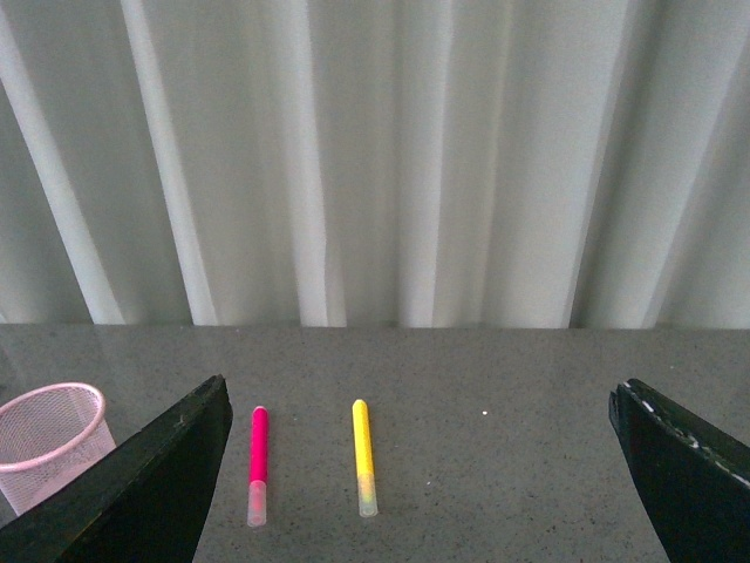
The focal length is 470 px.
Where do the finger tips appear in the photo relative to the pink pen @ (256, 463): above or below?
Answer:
above
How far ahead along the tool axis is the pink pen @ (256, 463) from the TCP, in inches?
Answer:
8.4
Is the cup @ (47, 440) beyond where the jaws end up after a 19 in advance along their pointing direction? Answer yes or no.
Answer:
no
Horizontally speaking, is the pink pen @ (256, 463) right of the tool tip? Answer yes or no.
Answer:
no
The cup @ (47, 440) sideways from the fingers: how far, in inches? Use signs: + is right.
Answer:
-11.3
